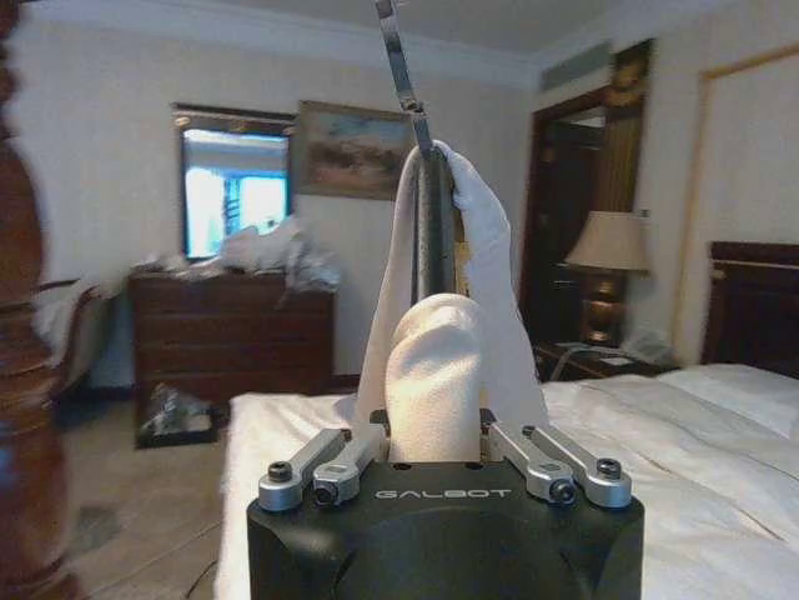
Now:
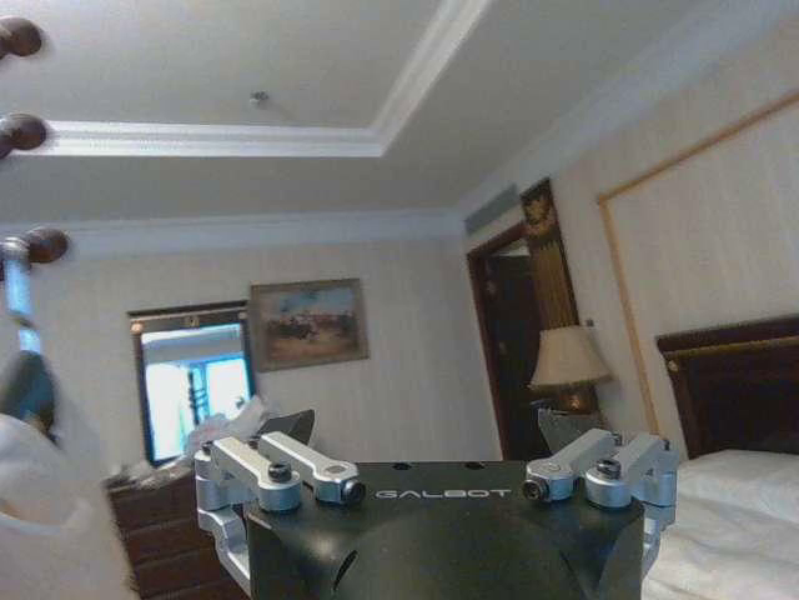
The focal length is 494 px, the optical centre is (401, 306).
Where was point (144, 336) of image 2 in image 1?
[187, 133]
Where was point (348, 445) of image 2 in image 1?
[374, 284]
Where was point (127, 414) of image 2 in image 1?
[167, 207]
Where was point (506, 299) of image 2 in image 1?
[562, 171]
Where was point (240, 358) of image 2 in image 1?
[279, 177]
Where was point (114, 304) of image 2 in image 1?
[160, 91]
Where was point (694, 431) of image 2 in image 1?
[715, 340]
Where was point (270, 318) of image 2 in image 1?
[317, 139]
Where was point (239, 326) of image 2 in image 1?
[284, 142]
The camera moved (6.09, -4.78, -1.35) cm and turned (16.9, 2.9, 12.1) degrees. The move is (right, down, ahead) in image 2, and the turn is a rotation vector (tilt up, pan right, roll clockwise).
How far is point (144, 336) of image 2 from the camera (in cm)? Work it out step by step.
Same point in image 1: (187, 133)
Lens distortion: small
Corrected for the turn = (187, 133) rotated by (-16.9, -2.9, -12.1) degrees = (151, 331)
Disparity in x = 151 - 144 = 7 px, too small to triangulate
Depth ≈ 314.8 cm
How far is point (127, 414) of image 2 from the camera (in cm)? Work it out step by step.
Same point in image 1: (167, 207)
Lens distortion: small
Corrected for the turn = (167, 207) rotated by (-16.9, -2.9, -12.1) degrees = (135, 408)
Disparity in x = 135 - 127 = 8 px, too small to triangulate
Depth ≈ 307.7 cm
